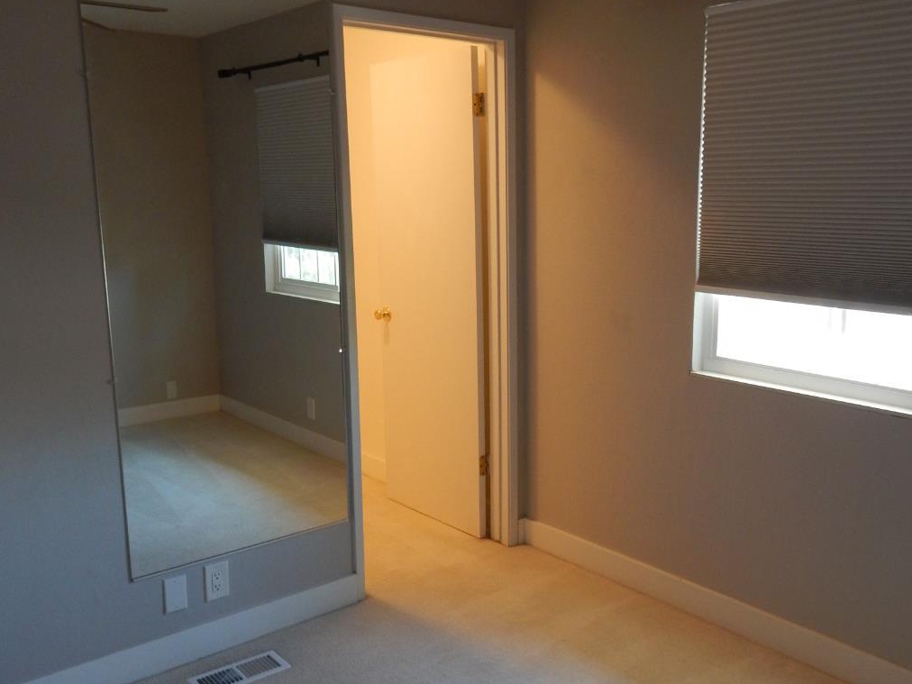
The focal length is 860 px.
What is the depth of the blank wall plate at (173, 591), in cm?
272.8
